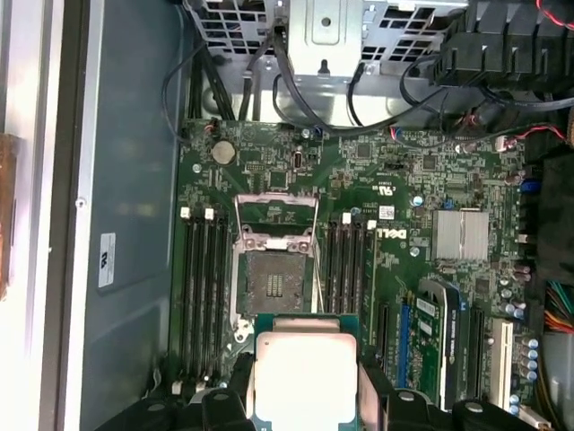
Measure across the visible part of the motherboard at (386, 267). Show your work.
Physical size ≈ 31.0 cm
Edges: (173, 257), (528, 274)
Apparent size = √((528 − 173)² + (274 − 257)²) = 355 px
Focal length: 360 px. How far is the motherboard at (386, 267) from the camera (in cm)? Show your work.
Depth = focal length × physical size / apparent size = 360 × 31.0 / 355 = 31.4 cm
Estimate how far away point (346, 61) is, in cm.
23.3
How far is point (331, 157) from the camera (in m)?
0.315
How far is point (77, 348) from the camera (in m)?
0.163
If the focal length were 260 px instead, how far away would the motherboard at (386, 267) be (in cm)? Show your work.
Depth = focal length × physical size / apparent size = 260 × 31.0 / 355 = 22.7 cm
